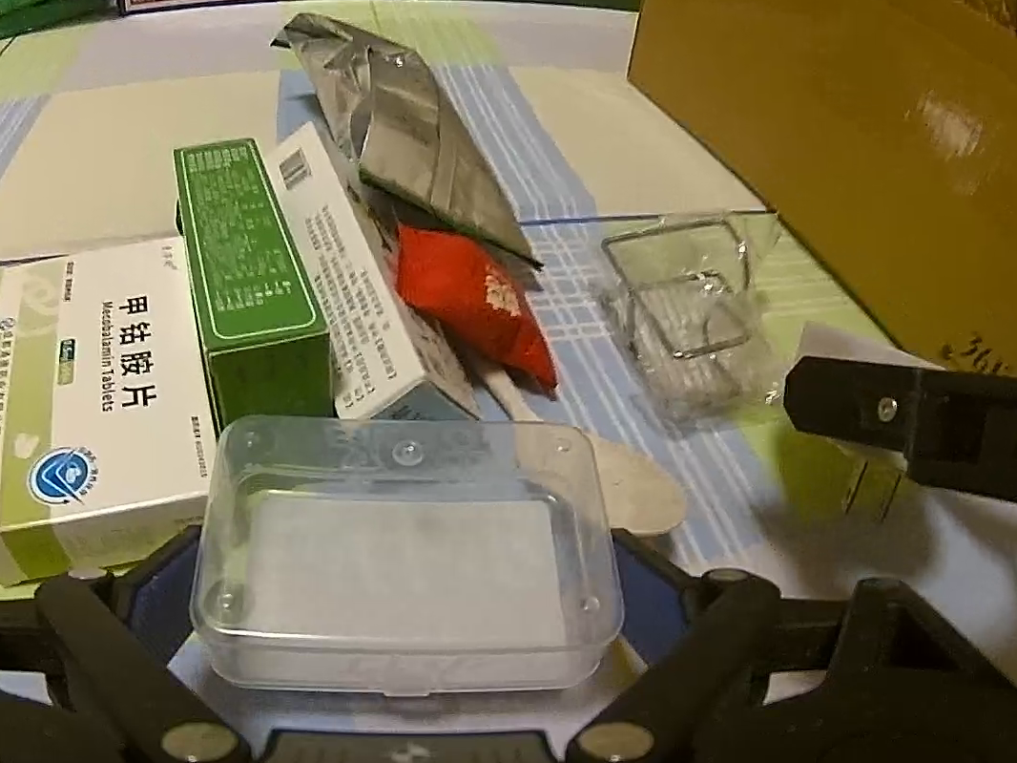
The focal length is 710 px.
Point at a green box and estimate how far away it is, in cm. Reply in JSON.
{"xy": [262, 326], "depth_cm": 17.0}
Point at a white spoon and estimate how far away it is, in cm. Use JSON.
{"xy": [644, 498], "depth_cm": 18.4}
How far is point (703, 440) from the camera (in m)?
0.226
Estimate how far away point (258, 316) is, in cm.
17.2
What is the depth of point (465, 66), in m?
0.430
